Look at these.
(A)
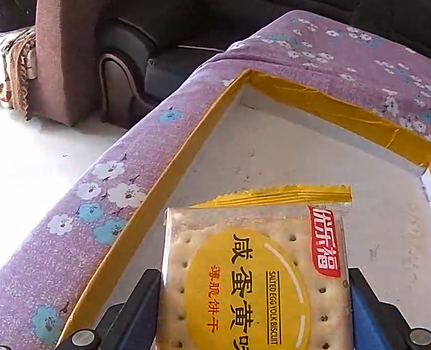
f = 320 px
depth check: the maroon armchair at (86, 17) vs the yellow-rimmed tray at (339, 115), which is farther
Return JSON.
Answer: {"result": "maroon armchair"}
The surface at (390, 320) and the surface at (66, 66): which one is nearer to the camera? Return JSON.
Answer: {"result": "surface at (390, 320)"}
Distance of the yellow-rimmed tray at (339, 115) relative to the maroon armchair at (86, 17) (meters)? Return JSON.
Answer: {"result_m": 1.195}
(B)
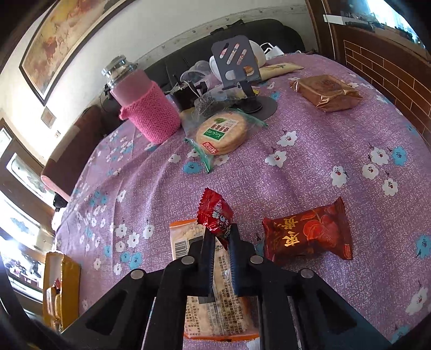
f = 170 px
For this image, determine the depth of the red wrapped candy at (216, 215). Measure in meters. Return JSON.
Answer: {"result_m": 0.106}
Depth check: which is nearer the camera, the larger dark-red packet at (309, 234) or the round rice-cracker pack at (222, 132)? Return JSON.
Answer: {"result": "larger dark-red packet"}
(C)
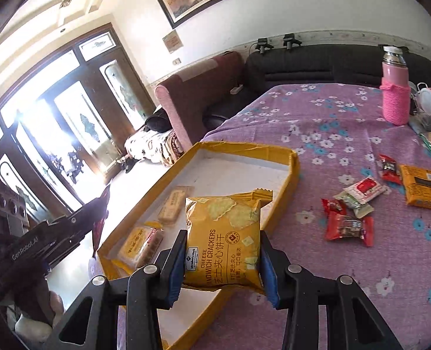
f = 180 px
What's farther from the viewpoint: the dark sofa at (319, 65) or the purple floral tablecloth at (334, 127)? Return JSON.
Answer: {"result": "dark sofa"}
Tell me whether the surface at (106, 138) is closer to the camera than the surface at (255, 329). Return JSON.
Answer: {"result": false}
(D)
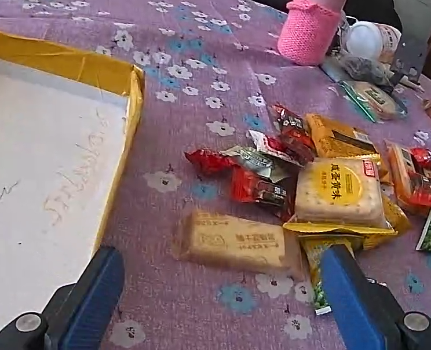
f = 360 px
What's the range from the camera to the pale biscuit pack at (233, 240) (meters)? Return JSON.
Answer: {"result_m": 0.233}
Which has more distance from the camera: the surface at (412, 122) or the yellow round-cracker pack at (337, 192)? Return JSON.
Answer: {"result": "surface at (412, 122)"}
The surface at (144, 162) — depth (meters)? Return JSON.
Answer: {"result_m": 0.275}
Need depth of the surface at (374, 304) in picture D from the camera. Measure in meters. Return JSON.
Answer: {"result_m": 0.081}
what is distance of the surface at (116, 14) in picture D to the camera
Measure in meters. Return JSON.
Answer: {"result_m": 0.471}
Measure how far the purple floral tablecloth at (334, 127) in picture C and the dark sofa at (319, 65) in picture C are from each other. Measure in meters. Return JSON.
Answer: {"result_m": 1.185}
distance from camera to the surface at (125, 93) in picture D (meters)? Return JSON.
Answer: {"result_m": 0.304}
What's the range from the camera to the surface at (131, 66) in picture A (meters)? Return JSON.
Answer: {"result_m": 1.234}
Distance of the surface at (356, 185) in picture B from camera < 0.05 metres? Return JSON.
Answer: {"result": false}
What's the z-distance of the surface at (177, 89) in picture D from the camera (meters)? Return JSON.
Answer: {"result_m": 0.366}
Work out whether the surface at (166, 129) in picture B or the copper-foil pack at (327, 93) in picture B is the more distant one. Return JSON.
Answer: {"result": "surface at (166, 129) in picture B"}
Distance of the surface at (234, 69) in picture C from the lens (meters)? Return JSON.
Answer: {"result_m": 1.583}
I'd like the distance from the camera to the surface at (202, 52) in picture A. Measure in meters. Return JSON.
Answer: {"result_m": 1.231}
